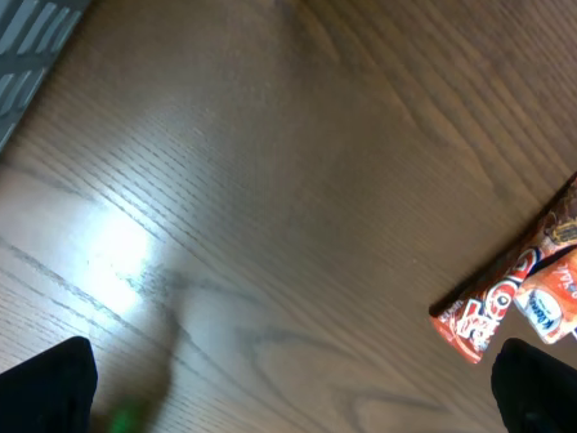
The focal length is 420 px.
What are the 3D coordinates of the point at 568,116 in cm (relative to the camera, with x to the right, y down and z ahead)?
(22.0, -7.9, 32.3)

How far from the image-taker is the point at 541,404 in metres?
0.076

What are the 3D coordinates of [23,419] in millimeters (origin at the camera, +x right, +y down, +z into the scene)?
(-47, 36, 73)

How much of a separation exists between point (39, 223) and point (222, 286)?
0.141 meters

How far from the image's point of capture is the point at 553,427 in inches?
2.94

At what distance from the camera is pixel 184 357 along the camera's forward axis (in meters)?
0.349

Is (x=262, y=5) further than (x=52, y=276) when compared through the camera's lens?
No

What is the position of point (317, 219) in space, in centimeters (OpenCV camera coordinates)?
(2.3, 0.2, 32.6)

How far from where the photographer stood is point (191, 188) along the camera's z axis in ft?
1.010

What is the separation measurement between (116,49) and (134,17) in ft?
0.078

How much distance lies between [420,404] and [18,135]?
0.401 meters

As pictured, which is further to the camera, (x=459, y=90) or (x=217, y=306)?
(x=217, y=306)

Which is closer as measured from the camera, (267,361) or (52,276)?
(52,276)

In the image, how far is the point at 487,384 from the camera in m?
0.395

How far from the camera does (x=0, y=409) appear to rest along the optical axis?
0.222 feet

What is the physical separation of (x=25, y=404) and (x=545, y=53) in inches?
14.46

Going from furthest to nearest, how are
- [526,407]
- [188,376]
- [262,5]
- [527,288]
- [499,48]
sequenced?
[188,376]
[527,288]
[499,48]
[262,5]
[526,407]

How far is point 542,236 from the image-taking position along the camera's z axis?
0.326 m

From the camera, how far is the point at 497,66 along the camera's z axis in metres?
0.306

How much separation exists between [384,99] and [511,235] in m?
0.162

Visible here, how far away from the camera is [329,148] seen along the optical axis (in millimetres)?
310

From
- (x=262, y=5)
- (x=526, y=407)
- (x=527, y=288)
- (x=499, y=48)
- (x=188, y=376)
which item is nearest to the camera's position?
(x=526, y=407)

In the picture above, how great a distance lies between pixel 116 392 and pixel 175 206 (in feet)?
0.566
